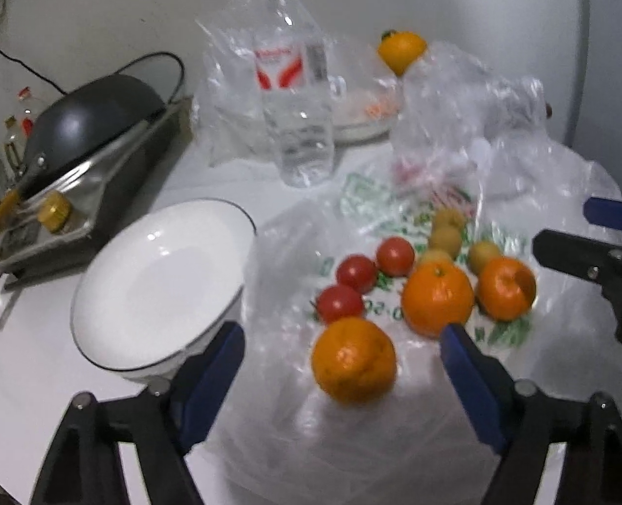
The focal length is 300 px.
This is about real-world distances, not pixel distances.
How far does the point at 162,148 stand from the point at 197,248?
31.4 cm

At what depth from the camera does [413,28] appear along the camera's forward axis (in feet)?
1.495

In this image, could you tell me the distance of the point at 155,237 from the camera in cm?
26.5

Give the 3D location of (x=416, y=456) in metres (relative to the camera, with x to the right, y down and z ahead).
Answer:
(0.050, 0.103, 0.117)

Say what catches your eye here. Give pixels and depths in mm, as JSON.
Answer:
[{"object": "white bowl", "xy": [162, 280], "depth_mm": 234}, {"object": "crinkled plastic bag", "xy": [293, 422], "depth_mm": 142}]

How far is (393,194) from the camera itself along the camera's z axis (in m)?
0.248

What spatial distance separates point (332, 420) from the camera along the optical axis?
140mm

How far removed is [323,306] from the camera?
174 millimetres

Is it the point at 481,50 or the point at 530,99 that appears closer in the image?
the point at 530,99

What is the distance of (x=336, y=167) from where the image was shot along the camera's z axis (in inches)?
13.33

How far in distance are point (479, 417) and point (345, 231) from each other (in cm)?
18.8

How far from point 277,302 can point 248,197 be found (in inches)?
6.76

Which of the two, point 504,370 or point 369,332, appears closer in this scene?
point 504,370

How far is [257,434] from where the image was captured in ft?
0.454

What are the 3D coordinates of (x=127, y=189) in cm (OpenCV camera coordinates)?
(-24.5, -8.1, 33.7)

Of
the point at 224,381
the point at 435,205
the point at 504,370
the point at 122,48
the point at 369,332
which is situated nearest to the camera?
the point at 504,370

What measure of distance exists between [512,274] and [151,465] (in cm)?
19.0

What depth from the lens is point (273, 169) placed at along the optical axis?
1.184 feet
